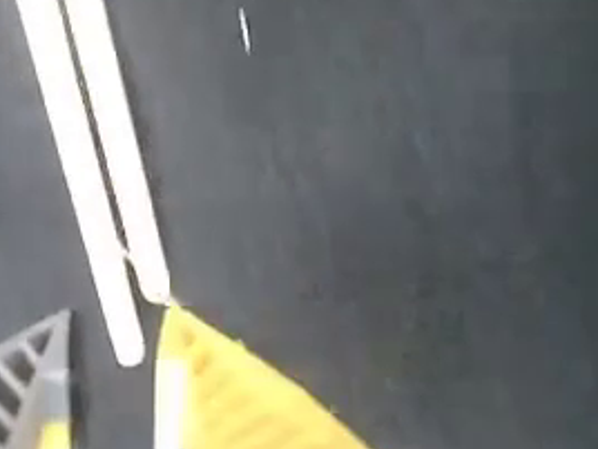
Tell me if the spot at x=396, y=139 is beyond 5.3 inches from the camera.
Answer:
Yes
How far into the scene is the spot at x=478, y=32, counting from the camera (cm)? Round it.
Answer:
18
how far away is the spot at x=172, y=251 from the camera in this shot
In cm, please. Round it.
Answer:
19
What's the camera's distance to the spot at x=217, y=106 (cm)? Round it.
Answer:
18
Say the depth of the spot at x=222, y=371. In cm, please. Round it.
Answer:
12
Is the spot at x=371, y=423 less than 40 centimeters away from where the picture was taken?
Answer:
Yes
